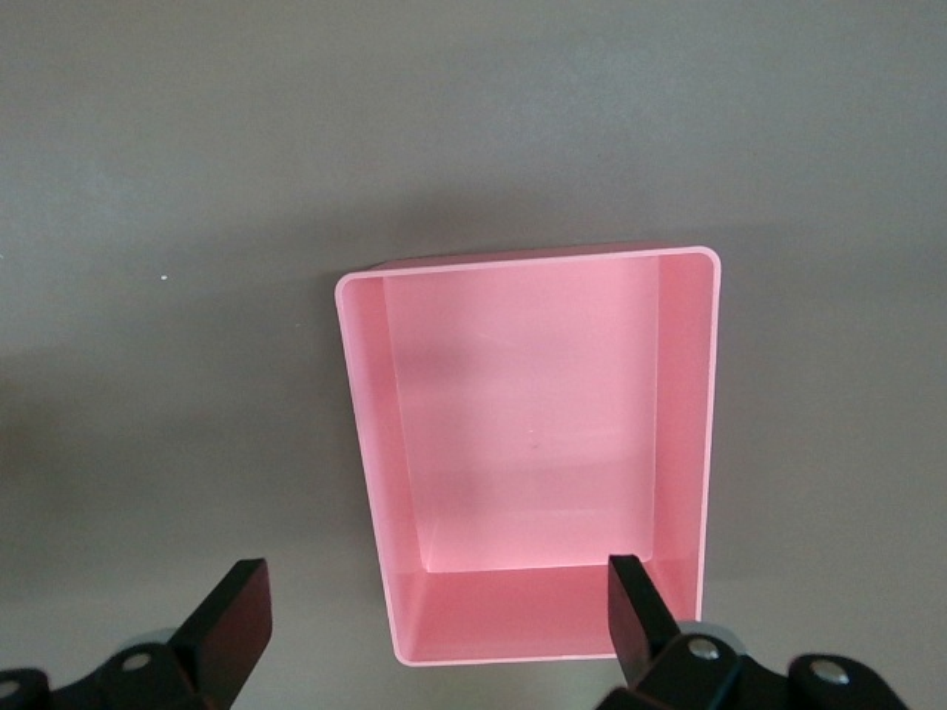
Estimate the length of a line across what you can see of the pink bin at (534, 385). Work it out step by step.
True size ≈ 24.1 cm
Edge pixels: (365, 468), (708, 443)
Size in pixels = sqrt((708 - 365)^2 + (468 - 443)^2) = 344 px
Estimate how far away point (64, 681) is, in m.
0.602
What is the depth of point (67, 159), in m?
0.432
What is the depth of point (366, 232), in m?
0.444
